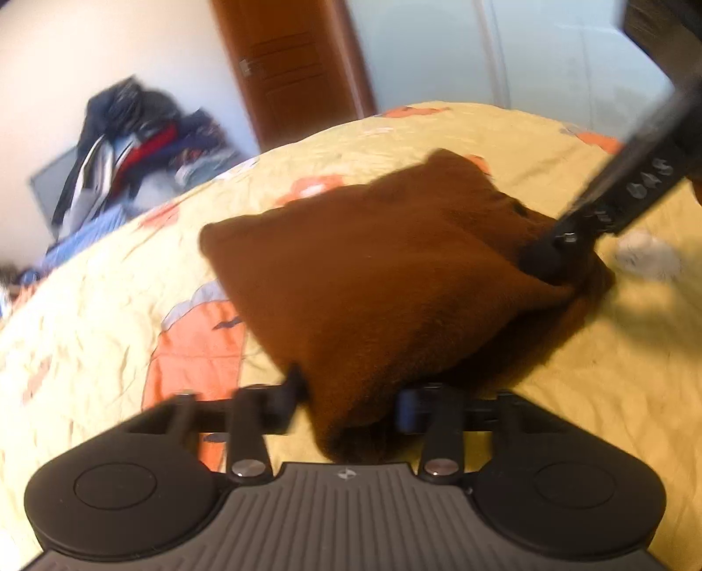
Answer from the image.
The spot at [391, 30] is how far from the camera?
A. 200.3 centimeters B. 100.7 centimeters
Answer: B.
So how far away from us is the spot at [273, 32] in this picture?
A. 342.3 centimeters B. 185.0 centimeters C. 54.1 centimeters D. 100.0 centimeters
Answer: B.
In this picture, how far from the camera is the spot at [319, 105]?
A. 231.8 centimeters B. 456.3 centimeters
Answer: A.
